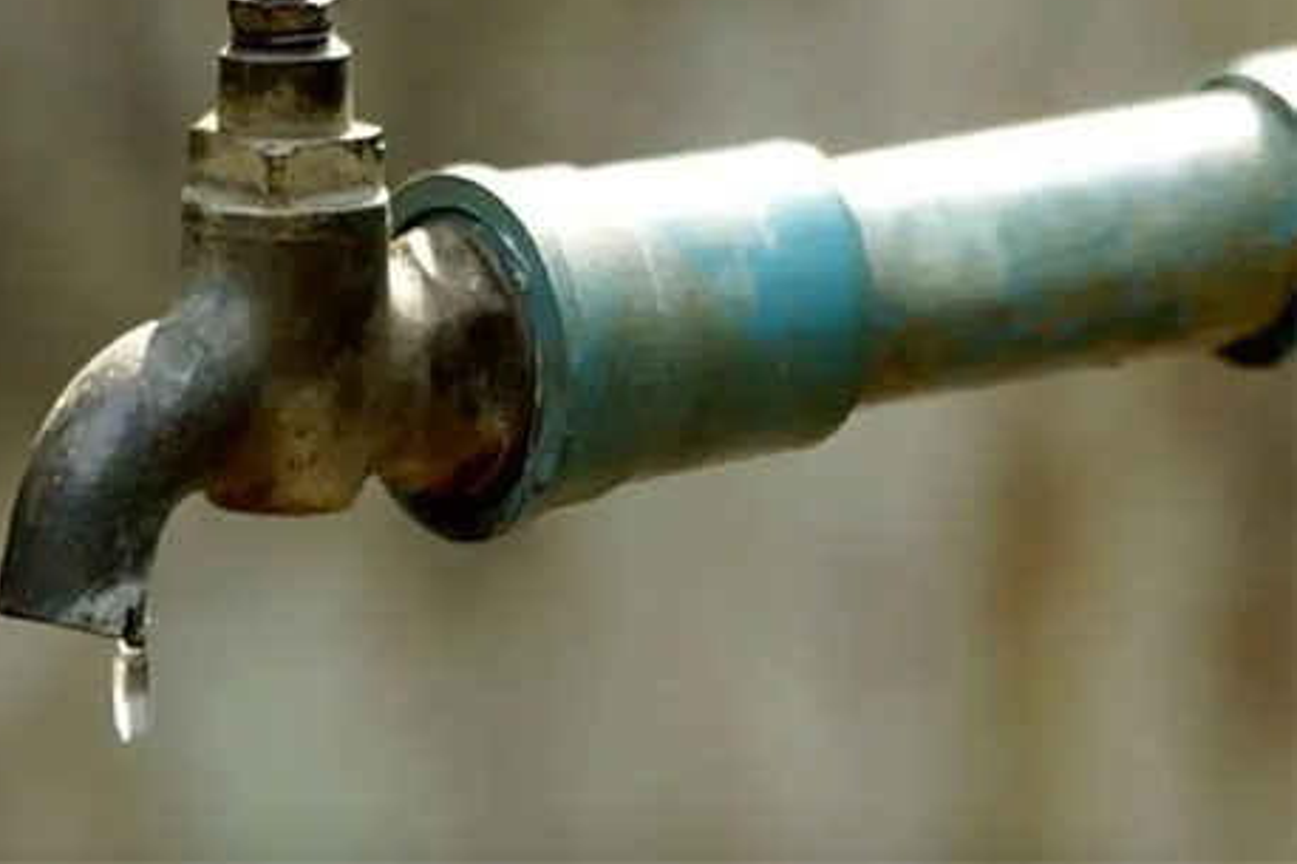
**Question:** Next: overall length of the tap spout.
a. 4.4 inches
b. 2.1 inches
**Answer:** b

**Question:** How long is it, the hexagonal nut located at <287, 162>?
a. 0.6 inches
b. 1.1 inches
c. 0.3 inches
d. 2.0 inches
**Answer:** b

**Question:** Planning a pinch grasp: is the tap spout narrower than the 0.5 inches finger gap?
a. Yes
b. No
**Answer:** b

